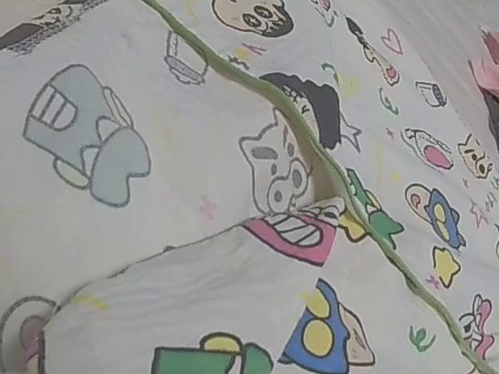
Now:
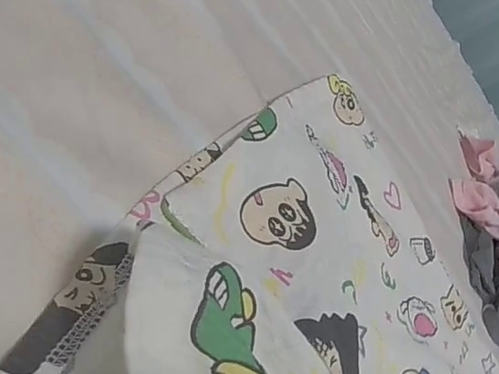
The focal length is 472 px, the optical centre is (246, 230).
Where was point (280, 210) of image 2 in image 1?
[255, 9]
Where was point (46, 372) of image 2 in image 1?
[3, 56]
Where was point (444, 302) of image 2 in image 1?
[462, 148]
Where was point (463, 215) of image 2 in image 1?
[487, 92]
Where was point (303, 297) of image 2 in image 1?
[274, 64]
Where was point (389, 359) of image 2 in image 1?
[391, 167]
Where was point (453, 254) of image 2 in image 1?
[474, 118]
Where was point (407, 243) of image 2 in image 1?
[411, 82]
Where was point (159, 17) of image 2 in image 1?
out of view
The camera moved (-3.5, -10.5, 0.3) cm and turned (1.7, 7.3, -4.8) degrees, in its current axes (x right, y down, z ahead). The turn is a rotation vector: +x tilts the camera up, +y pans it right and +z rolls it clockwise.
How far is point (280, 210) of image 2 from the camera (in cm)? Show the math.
Match in image 1: (255, 9)
Lens distortion: too large to triangulate
Estimated depth ≈ 24.8 cm
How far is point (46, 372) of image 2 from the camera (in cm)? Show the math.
Match in image 1: (3, 56)
Lens distortion: too large to triangulate
Estimated depth ≈ 13.2 cm
